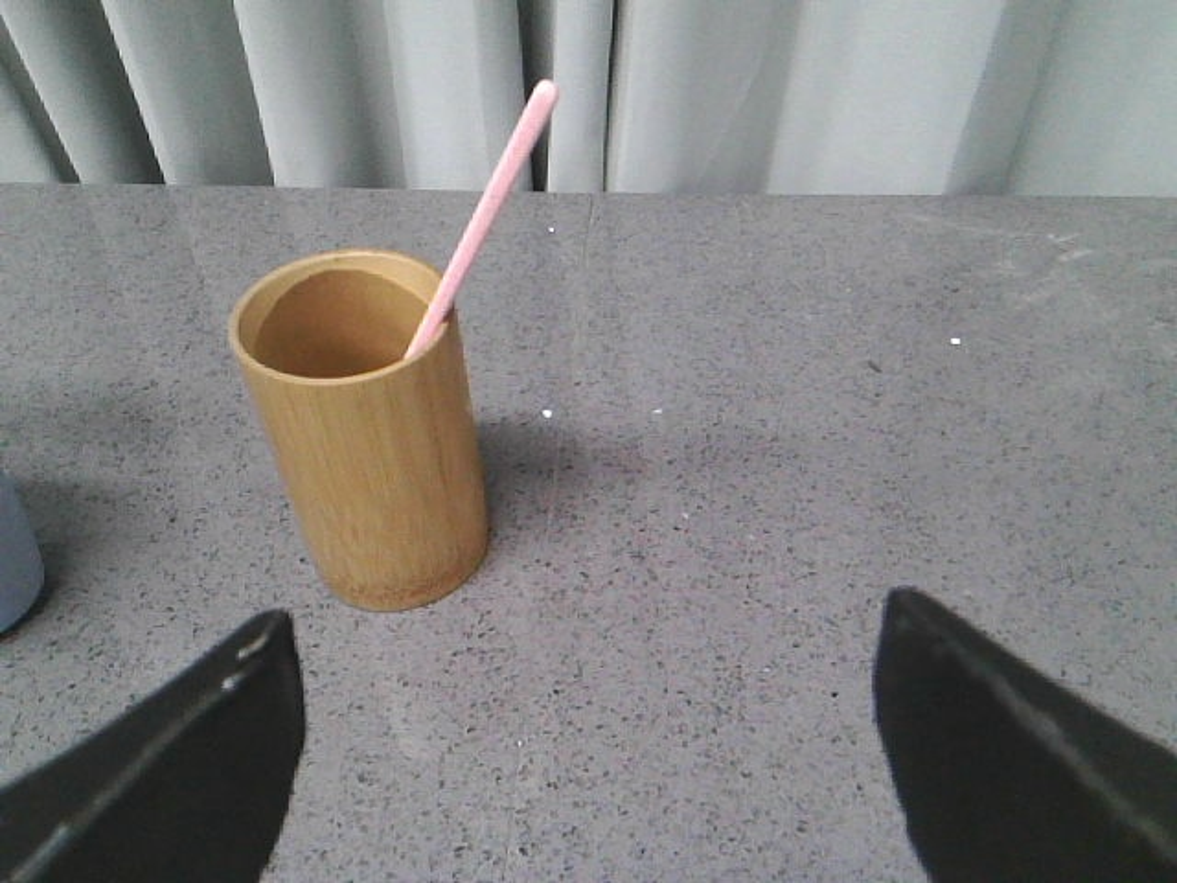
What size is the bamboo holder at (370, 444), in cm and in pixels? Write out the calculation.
True span ≈ 14.7 cm
Opposite edges: (314, 256), (442, 595)
Span in the image = √((442 − 314)² + (595 − 256)²) = 362 px
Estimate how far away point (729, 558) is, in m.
0.402
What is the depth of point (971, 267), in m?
0.565
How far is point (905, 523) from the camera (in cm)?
41.5
